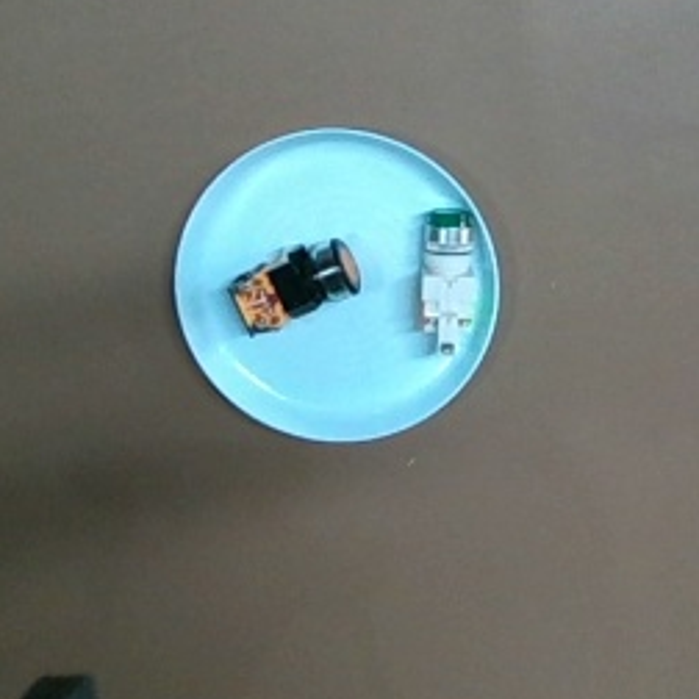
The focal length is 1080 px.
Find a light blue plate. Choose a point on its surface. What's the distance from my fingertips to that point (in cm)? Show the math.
Where the fingertips would meet: at (425, 693), depth ≈ 16.4 cm
Light blue plate: at (350, 373), depth ≈ 64.1 cm
Ahead = object depth - fingertip depth = 64.1 - 16.4 = 47.7 cm
Right of the fingertips ≈ -7.4 cm
Down from the fingertips ≈ -1.1 cm
Total distance = √(ahead² + right² + down²) = √(47.7² + (-7.4)² + (-1.1)²) = 48.3 cm
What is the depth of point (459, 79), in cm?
60.8
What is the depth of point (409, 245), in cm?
62.7
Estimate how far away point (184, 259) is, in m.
0.614
